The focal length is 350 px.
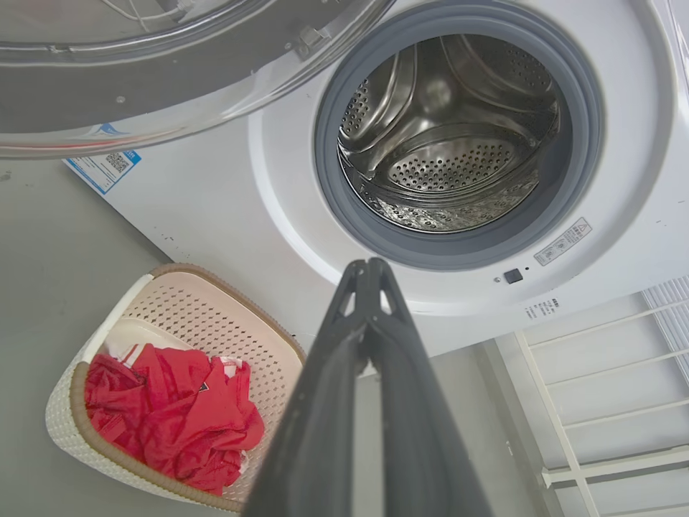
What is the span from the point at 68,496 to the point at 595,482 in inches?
85.60

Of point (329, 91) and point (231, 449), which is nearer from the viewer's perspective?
point (329, 91)

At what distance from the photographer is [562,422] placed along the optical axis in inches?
70.49

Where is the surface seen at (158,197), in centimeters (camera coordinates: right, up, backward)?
(-27.2, 9.0, -53.6)

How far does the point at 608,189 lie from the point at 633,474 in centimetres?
191.0

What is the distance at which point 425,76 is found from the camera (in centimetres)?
72.0

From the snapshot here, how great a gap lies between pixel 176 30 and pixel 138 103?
6.5 centimetres

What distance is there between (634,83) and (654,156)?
0.302ft

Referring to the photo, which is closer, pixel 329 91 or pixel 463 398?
pixel 329 91

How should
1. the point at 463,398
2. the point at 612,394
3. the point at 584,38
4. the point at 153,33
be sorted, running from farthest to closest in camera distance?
the point at 612,394 → the point at 463,398 → the point at 584,38 → the point at 153,33

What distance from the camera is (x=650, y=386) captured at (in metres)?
1.524

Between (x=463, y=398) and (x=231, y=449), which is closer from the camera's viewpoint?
(x=231, y=449)

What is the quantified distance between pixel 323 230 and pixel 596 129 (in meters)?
0.372

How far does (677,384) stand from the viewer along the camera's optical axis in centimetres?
144.8

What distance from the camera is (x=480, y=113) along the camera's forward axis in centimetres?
74.1

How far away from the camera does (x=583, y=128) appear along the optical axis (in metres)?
0.374

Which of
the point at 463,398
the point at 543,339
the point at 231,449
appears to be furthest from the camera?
the point at 543,339

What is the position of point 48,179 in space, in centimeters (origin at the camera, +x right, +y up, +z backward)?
(-43.6, 11.7, -53.9)

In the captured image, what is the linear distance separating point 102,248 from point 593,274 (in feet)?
2.383

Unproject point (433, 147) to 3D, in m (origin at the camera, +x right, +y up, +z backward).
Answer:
(0.205, 0.258, -0.803)

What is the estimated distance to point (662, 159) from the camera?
36.4 cm

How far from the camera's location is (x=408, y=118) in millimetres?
780

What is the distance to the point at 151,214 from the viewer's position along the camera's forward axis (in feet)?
1.841
